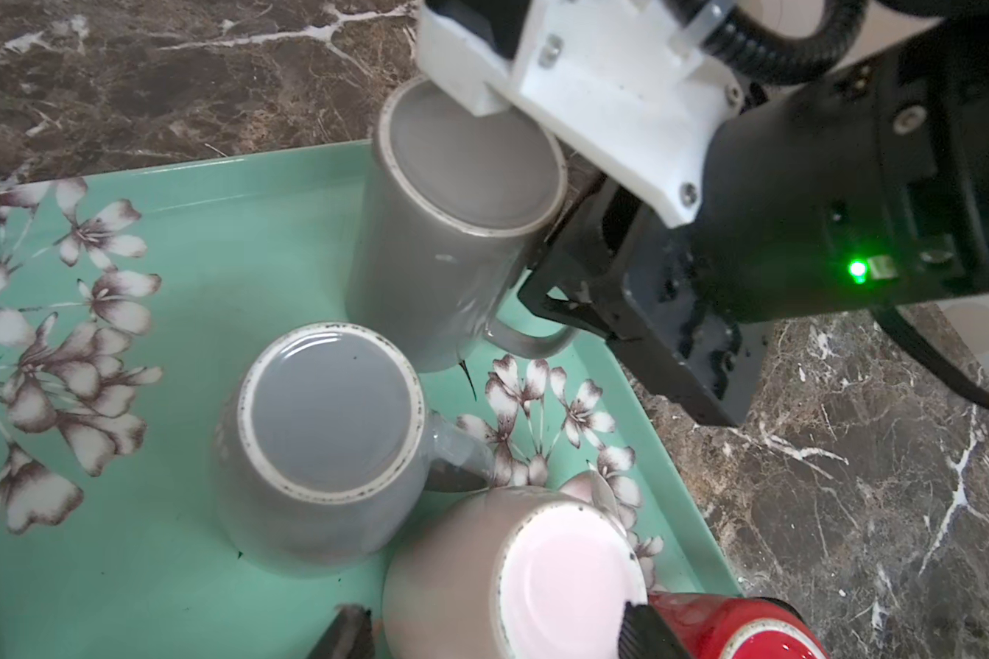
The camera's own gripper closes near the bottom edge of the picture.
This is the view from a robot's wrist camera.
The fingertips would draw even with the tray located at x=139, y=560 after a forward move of 7.8 cm.
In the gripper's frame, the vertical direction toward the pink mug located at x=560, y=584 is down.
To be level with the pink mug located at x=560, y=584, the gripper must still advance 4.0 cm.
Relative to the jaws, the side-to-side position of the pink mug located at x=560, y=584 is 1.9 cm to the right.
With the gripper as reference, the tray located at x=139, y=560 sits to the left.
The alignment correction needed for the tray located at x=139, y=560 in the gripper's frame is 14.2 cm to the left and 7.0 cm down.
